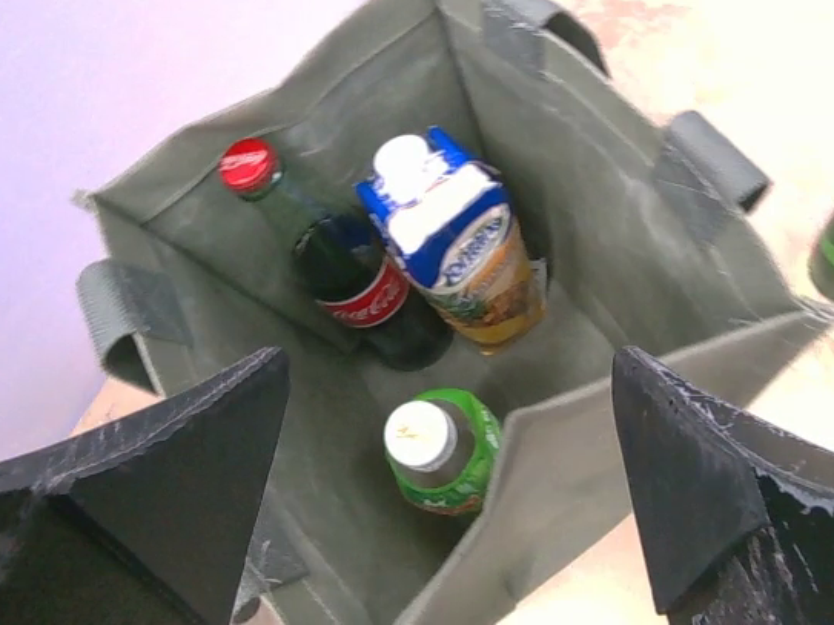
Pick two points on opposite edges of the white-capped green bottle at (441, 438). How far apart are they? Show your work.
Actual size ≈ 6.2 cm
Edges: (422, 507), (455, 389)
Size in pixels = √((455 - 422)² + (507 - 389)²) = 123 px
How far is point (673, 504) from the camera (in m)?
0.10
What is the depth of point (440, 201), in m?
0.31
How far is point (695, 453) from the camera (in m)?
0.09
